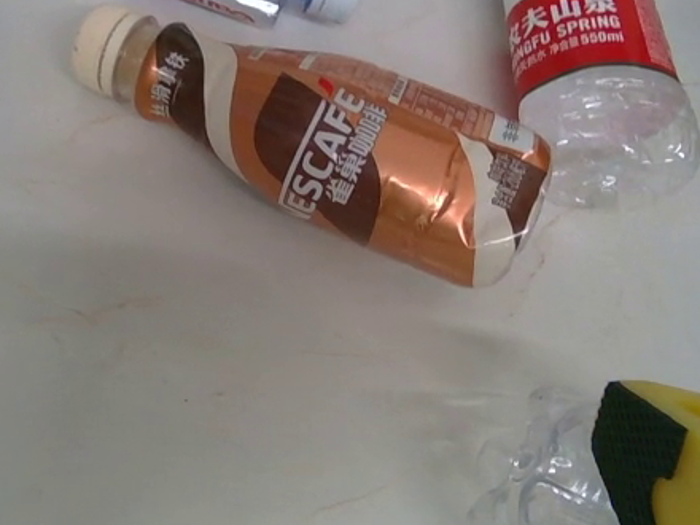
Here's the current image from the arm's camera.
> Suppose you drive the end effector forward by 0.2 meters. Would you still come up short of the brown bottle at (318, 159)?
no
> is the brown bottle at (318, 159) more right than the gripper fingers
yes
